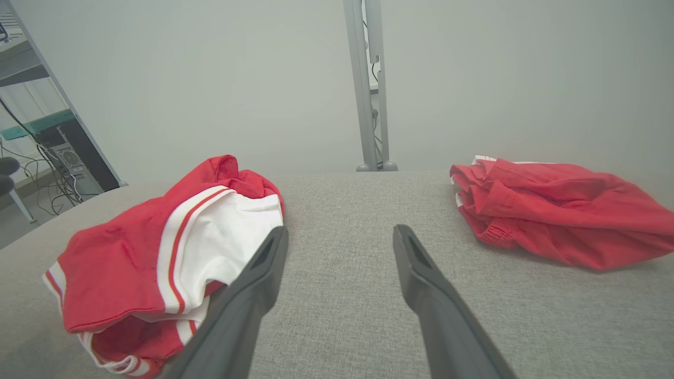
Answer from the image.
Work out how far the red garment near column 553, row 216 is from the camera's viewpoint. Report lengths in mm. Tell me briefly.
The distance from the camera to the red garment near column 553, row 216 is 183 millimeters.
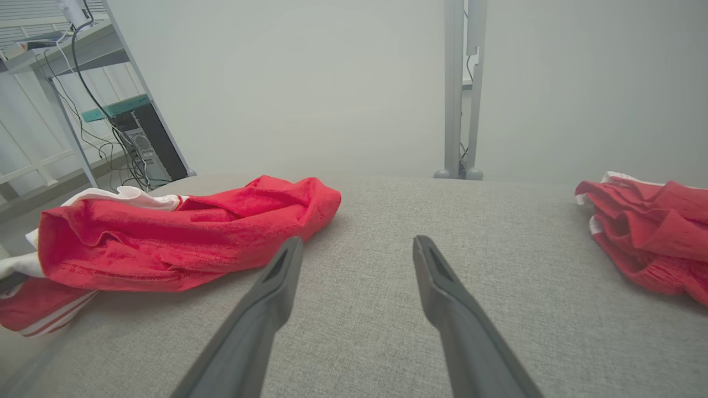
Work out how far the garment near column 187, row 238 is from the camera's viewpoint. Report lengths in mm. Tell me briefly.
The distance from the camera to the garment near column 187, row 238 is 239 millimeters.
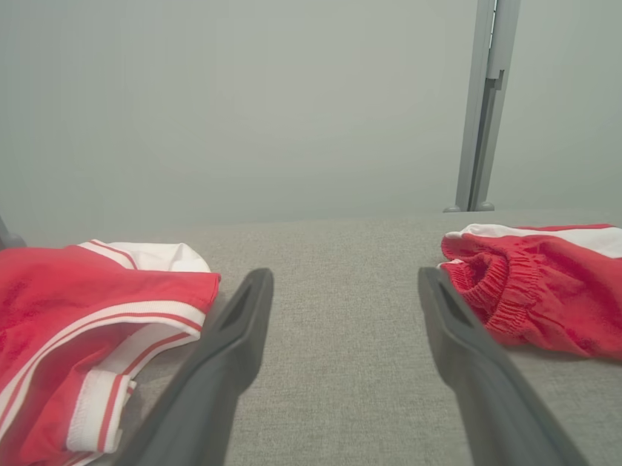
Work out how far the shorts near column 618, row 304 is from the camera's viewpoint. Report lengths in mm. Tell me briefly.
The distance from the camera to the shorts near column 618, row 304 is 195 millimeters.
